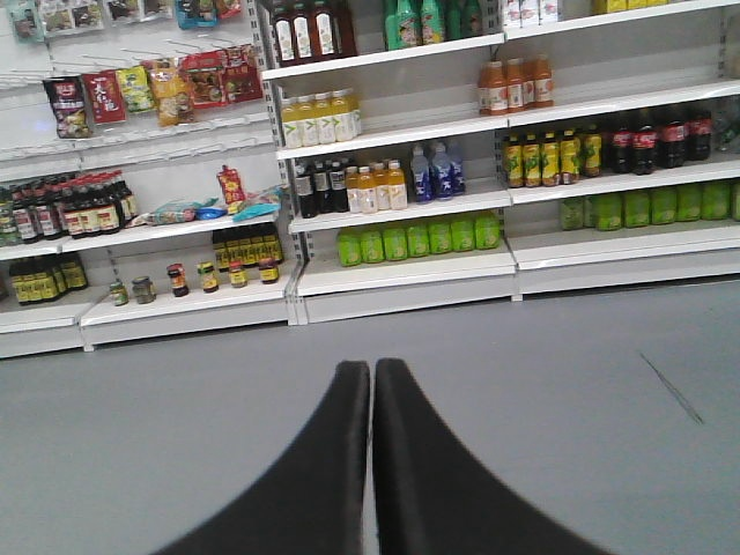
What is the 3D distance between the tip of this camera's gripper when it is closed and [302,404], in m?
1.695

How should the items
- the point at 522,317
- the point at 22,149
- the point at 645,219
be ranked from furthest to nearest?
the point at 22,149
the point at 645,219
the point at 522,317

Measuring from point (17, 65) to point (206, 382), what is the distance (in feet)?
5.406

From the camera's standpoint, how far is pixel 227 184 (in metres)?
2.530

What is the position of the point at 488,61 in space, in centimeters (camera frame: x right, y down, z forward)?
(49.5, -81.1, 232.5)

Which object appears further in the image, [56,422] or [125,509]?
[56,422]

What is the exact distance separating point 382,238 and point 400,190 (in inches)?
8.12

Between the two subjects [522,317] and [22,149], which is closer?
[522,317]

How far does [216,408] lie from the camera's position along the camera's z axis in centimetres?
180.7

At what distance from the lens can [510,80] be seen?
7.136 ft

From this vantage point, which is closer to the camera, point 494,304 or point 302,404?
point 302,404

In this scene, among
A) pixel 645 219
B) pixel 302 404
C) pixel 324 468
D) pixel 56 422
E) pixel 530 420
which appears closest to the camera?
pixel 324 468

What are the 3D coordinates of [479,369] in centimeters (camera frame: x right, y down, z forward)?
(36.7, 35.3, 186.6)

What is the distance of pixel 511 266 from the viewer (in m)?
2.235

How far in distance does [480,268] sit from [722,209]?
3.298 ft

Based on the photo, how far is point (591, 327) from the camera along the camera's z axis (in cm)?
201.1

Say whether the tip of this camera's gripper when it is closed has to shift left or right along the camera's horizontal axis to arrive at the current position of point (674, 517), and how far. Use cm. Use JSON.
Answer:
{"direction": "right", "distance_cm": 65.2}

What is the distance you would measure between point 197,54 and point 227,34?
0.151m

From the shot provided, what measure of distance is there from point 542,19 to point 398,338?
4.110ft

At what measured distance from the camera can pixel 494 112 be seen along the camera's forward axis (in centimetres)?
222.1

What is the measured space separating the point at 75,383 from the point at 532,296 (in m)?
1.766

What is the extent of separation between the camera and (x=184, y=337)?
2320 mm

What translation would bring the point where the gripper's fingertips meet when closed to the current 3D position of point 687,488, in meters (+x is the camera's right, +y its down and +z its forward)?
(0.716, 0.477, 1.165)

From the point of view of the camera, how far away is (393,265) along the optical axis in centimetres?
227.1

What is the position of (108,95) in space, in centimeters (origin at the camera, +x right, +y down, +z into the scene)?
(-109.2, -70.5, 244.2)

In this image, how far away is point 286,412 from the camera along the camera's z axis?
173.2 cm

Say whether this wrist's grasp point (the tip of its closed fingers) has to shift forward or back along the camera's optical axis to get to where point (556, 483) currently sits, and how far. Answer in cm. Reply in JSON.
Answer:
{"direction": "forward", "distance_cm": 123.8}
